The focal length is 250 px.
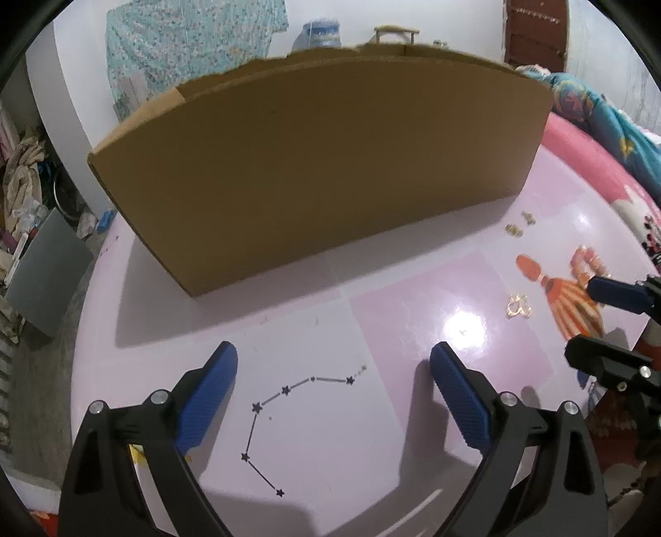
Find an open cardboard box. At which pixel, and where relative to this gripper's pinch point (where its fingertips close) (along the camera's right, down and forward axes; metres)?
[322,165], offset (-0.004, -0.087, -0.021)

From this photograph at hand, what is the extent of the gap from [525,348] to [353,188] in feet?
0.44

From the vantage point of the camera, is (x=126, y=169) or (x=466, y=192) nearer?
(x=126, y=169)

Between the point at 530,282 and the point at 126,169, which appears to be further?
the point at 530,282

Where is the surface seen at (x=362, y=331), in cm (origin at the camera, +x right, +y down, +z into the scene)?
(1.7, 2.7, 13.0)

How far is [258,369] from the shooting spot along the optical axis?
12.3 centimetres

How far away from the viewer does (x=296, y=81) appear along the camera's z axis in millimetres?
73

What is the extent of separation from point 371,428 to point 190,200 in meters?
0.13

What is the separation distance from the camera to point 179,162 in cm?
8.2

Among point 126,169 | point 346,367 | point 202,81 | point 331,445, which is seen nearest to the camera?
point 126,169

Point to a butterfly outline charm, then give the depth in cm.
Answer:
[518, 306], 12.5 cm

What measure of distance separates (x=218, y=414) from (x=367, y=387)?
3.07 inches

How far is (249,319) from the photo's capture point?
14.0 cm

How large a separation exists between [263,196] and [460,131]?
0.11 m

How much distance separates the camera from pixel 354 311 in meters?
0.14

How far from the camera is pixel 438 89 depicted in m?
0.09

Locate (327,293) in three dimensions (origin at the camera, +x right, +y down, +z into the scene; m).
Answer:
(-0.002, 0.008, 0.145)

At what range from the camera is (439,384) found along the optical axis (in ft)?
0.33

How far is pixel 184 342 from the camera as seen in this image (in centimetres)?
13.4
